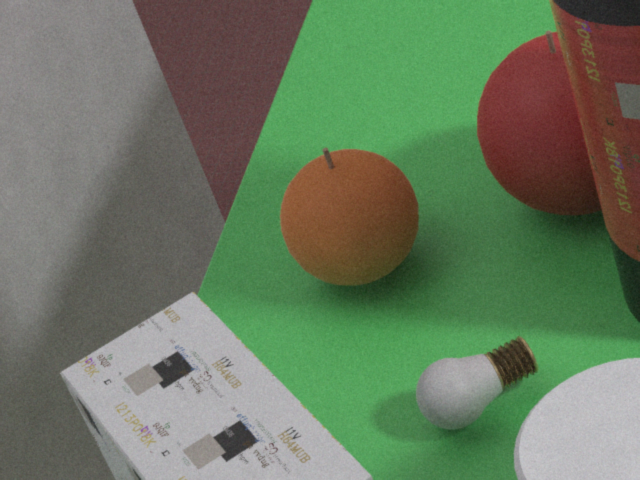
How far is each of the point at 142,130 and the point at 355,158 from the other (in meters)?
0.586

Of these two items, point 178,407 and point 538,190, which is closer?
point 178,407

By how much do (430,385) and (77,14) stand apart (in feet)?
2.096

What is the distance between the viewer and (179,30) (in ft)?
7.466

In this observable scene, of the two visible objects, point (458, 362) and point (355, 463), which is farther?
point (458, 362)

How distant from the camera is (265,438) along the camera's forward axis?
62.9cm

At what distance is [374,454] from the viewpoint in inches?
28.50

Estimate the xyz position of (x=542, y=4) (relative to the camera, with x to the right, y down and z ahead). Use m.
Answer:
(0.116, -0.123, 0.943)

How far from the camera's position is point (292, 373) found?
0.776 metres

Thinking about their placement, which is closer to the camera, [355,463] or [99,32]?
[355,463]

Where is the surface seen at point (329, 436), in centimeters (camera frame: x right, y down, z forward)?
(0.3, 6.8, 62.0)

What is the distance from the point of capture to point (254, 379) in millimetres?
654

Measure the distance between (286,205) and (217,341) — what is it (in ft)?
0.417

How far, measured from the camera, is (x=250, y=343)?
800 millimetres

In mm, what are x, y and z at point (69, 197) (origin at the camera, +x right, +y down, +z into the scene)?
(-172, -29, 1237)

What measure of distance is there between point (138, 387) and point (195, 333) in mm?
32

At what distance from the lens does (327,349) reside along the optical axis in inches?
30.77

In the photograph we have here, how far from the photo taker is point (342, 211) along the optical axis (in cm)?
77.1

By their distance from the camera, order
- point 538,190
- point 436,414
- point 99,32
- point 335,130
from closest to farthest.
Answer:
point 436,414, point 538,190, point 335,130, point 99,32

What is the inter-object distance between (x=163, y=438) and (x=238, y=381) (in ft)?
0.114

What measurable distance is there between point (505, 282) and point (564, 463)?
0.899 feet

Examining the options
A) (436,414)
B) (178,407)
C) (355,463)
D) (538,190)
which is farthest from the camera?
(538,190)

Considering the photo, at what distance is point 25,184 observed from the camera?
3.877ft
